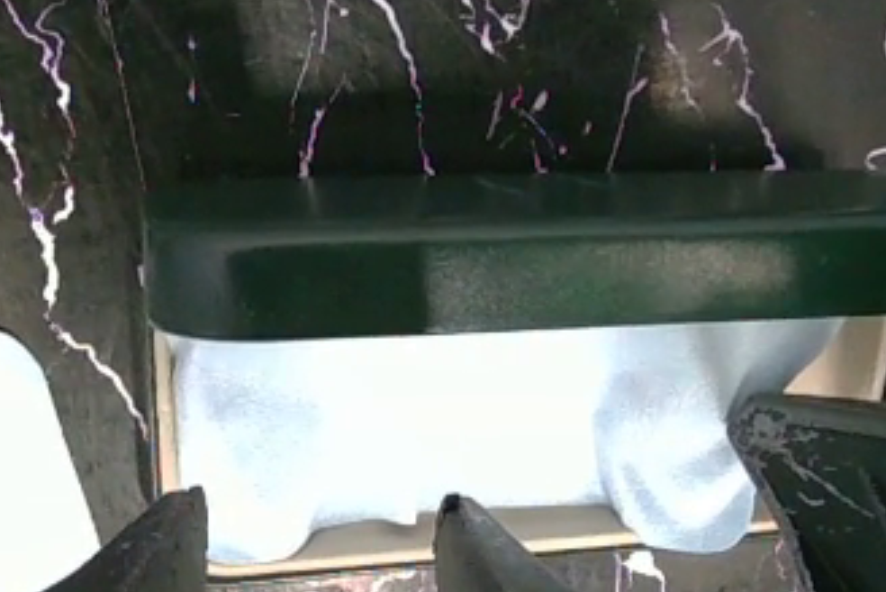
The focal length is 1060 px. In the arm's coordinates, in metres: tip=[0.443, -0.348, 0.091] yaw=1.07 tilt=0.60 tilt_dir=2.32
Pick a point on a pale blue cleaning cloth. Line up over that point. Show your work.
Pale blue cleaning cloth: at (303, 439)
Where the gripper would land: (255, 379)
Offset right in the picture: about 0.009 m
Offset up in the picture: about -0.013 m
Picture right, in the arm's axes = (cos(yaw), sin(yaw)) = (cos(1.07), sin(1.07)) = (0.480, 0.877)
Picture up, in the arm's axes = (-sin(yaw), cos(yaw)) = (-0.877, 0.480)
Move = offset right * picture right + offset up * picture up = 0.009 * (0.480, 0.877) + (-0.013) * (-0.877, 0.480) = (0.016, 0.002) m
Target = tip + move = (0.443, -0.348) + (0.016, 0.002) = (0.459, -0.346) m
Length of the move = sqrt(0.016^2 + 0.002^2) = 0.016 m
Lined up before moving (within 0.02 m)? 0.016 < 0.02, so yes
